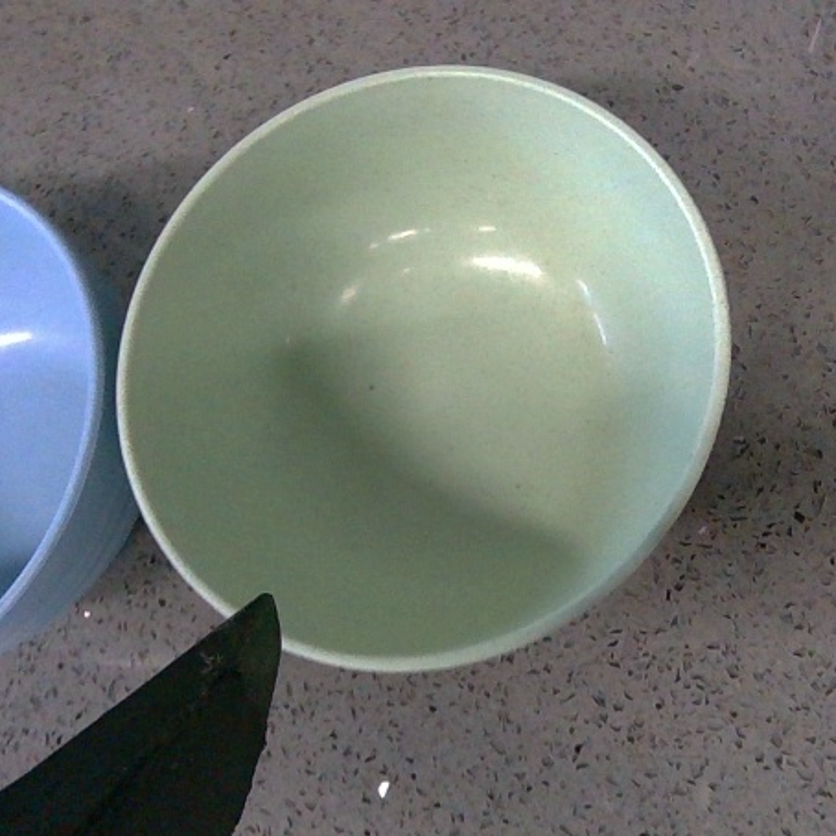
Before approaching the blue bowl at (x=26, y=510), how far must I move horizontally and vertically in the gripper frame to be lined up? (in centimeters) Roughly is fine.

The gripper should go 16cm to the left and 6cm down.

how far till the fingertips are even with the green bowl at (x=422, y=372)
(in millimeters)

116mm forward.

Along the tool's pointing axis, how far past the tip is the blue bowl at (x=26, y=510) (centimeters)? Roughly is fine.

Approx. 11cm.

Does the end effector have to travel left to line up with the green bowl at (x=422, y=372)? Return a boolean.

true

